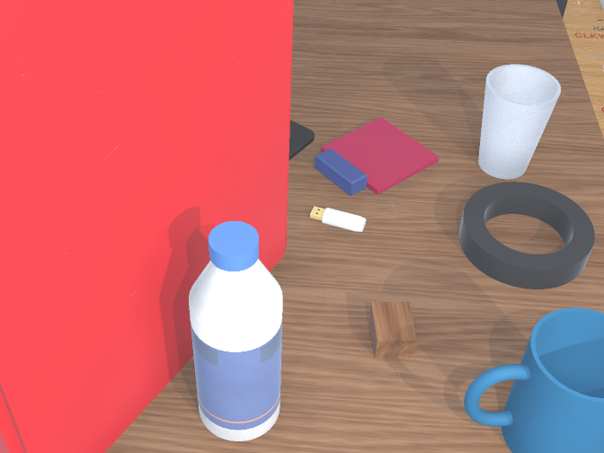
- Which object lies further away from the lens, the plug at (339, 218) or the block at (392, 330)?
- The plug.
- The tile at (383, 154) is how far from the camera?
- Somewhere near 80.8 cm.
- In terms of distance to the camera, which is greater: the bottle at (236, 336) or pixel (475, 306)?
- Pixel (475, 306) is the more distant one.
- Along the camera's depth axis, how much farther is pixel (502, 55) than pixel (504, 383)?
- 33.9 cm, approximately.
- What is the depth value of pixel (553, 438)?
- About 53.7 cm from the camera.
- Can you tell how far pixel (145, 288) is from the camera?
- Close to 52.3 cm.
